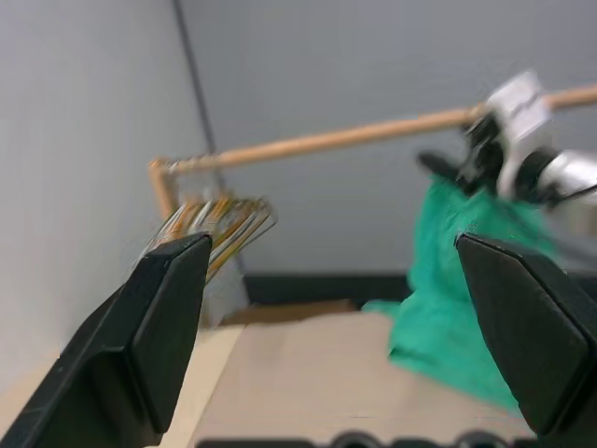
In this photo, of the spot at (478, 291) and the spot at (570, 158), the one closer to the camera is the spot at (478, 291).
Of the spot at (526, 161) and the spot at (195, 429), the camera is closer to the spot at (526, 161).
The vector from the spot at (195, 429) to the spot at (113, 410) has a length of 0.461 metres.
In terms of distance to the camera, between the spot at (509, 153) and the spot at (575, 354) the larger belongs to the spot at (509, 153).
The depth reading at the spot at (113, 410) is 0.061 metres.
